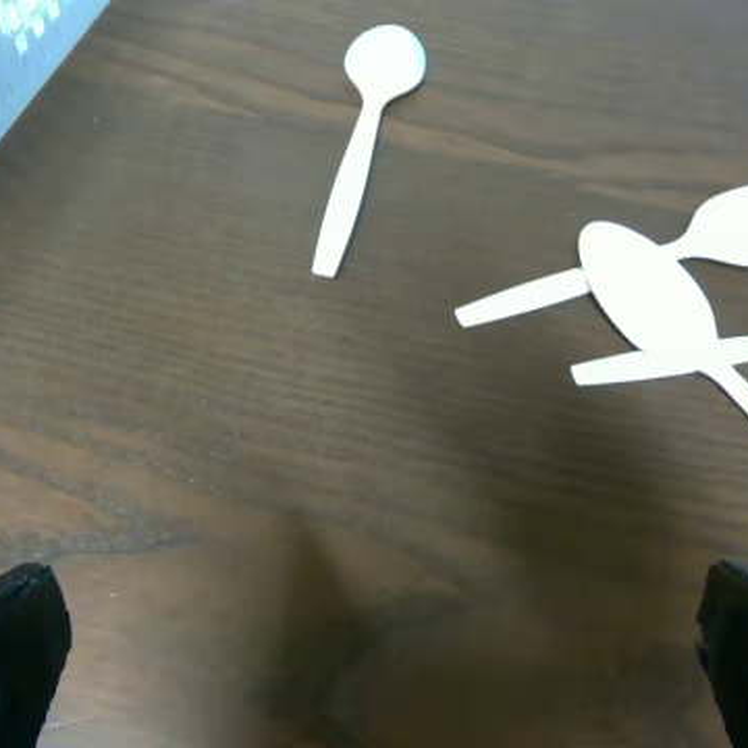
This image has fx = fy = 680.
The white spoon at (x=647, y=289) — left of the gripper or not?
No
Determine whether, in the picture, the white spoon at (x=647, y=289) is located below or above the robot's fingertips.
Above
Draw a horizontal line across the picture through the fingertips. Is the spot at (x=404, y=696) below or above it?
Below
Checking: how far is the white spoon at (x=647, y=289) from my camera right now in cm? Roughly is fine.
26 centimetres
